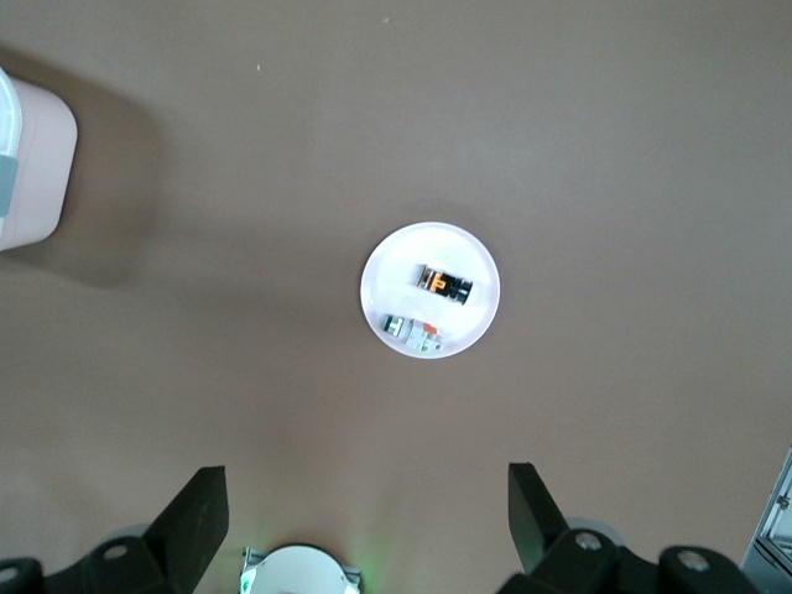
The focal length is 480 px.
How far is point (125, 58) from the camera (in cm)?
59.5
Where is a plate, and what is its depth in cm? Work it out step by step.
Position in the image: (441, 246)
Opposite edges: (360, 290), (499, 290)
Apparent size = 499 - 360 = 139 px
Physical size ≈ 18.5 cm
Depth = focal length × physical size / apparent size = 480 × 18.5 / 139 = 63.9 cm
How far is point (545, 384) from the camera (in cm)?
68.2
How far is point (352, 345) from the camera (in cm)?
67.3
